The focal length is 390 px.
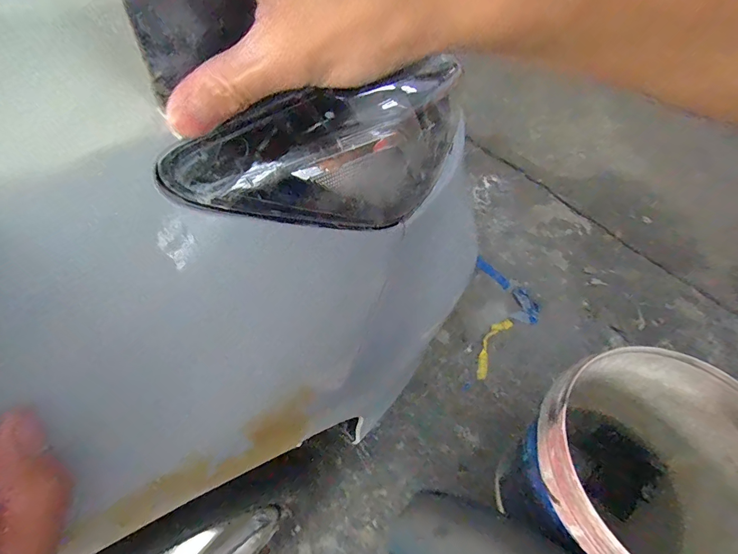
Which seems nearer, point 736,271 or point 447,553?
point 447,553

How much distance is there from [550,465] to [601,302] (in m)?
0.67

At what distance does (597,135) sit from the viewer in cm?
117.5

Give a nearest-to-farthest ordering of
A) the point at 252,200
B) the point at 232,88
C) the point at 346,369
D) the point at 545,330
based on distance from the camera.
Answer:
the point at 232,88 → the point at 252,200 → the point at 346,369 → the point at 545,330

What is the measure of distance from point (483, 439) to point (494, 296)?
35.5 centimetres

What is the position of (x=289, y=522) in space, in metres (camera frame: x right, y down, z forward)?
(-0.148, 0.455, 0.717)

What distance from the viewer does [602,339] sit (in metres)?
0.95

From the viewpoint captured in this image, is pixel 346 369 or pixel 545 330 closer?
pixel 346 369

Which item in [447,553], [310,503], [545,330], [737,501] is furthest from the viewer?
[545,330]

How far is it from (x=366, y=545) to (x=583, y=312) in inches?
29.32

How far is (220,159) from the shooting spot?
0.562 ft

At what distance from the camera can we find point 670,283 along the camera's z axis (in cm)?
105.2

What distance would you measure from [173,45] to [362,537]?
813 mm

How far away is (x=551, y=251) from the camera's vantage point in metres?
1.12

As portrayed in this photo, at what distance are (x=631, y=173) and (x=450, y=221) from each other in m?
0.66

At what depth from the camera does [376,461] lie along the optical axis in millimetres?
790

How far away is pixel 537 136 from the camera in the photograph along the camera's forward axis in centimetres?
131.8

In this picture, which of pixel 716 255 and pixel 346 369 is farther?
pixel 716 255

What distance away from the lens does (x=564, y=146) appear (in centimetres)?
129.0

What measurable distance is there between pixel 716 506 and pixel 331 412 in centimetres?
64.7

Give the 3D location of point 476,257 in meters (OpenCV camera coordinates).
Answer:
(0.293, -0.053, 1.053)

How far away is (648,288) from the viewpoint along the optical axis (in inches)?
40.89

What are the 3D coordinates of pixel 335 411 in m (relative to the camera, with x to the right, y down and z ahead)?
(-0.069, 0.282, 0.811)
